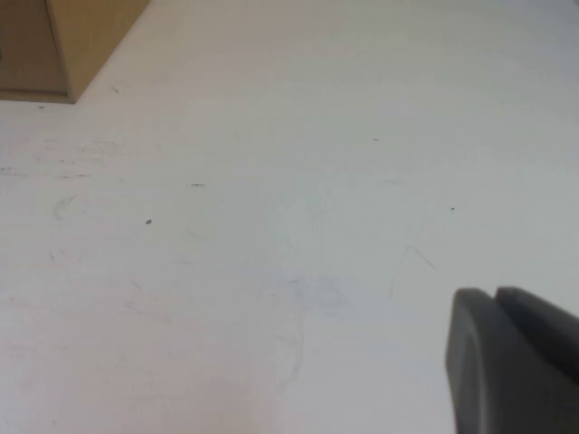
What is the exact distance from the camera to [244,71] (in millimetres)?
502

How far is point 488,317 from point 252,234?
0.789 ft

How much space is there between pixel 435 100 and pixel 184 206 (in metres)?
0.239

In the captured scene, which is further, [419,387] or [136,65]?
[136,65]

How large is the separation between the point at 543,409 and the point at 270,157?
0.336 m

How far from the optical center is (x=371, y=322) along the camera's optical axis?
11.11 inches

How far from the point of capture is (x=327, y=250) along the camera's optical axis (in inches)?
12.68

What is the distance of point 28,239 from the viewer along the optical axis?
32.8cm

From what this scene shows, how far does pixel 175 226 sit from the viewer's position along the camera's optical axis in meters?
0.338

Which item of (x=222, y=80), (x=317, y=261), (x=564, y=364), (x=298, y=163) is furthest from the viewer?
(x=222, y=80)

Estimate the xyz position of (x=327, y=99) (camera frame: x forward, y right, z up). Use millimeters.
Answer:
(462, 39, 104)

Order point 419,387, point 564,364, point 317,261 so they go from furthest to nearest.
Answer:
1. point 317,261
2. point 419,387
3. point 564,364

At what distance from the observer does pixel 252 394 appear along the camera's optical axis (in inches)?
9.85

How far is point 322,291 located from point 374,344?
4.2 centimetres

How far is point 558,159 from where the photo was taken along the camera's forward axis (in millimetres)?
396

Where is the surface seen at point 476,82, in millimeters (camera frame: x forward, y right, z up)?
(487, 172, 124)

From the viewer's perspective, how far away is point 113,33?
52.2 cm

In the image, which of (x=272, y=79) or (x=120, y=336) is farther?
(x=272, y=79)

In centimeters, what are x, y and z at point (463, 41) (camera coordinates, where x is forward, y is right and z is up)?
(55.6, 18.3, 18.4)

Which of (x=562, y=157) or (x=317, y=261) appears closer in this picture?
(x=317, y=261)

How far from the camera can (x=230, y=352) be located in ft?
0.878

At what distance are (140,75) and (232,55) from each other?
91 millimetres

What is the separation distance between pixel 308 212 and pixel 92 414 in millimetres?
172
